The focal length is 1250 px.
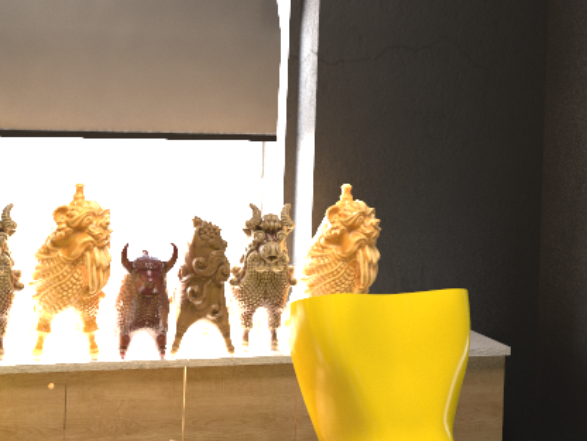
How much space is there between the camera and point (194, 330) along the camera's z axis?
207 inches

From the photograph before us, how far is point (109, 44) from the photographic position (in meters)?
5.14

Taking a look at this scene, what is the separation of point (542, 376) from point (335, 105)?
5.11ft

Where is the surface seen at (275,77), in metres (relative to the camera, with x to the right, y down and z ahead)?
(-0.07, -0.62, 5.44)

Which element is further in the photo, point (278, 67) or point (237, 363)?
point (278, 67)

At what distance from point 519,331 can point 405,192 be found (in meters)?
0.85

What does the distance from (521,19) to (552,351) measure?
1462 millimetres

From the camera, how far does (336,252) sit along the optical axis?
489 cm

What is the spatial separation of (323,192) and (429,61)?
0.74m

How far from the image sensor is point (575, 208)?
553 centimetres

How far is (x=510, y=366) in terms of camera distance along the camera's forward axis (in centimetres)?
580

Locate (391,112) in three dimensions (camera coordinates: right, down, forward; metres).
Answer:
(0.42, -0.47, 5.43)

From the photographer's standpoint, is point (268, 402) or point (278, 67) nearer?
point (268, 402)

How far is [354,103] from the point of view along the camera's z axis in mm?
5362

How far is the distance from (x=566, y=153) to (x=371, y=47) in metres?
0.98

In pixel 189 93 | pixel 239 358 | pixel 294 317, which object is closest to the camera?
pixel 294 317

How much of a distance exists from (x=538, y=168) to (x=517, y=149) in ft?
0.47

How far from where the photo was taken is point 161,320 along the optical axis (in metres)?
4.71

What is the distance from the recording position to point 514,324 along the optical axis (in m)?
5.78

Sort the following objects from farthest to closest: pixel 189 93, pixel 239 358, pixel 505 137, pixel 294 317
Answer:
1. pixel 505 137
2. pixel 189 93
3. pixel 239 358
4. pixel 294 317

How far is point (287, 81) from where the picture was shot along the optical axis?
17.9ft

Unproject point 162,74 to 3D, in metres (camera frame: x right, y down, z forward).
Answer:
(-0.55, -0.61, 5.25)

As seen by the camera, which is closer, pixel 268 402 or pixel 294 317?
pixel 294 317
